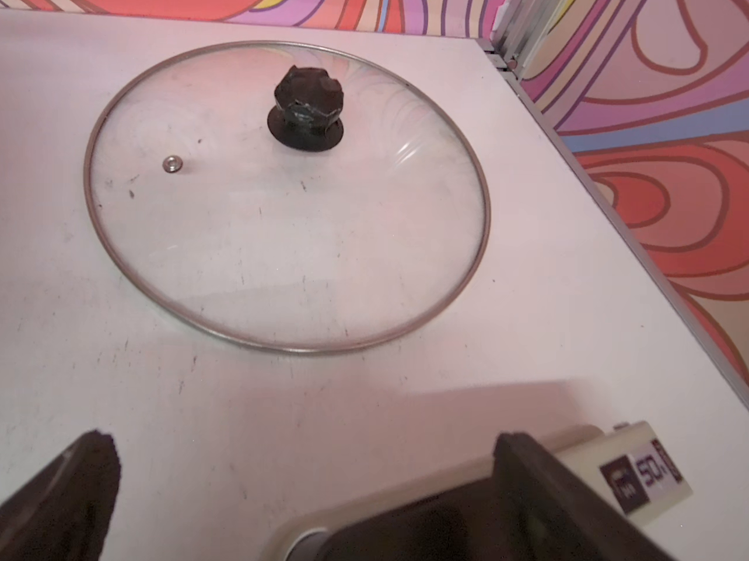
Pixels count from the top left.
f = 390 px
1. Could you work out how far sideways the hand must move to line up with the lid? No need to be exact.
Left: 2 centimetres.
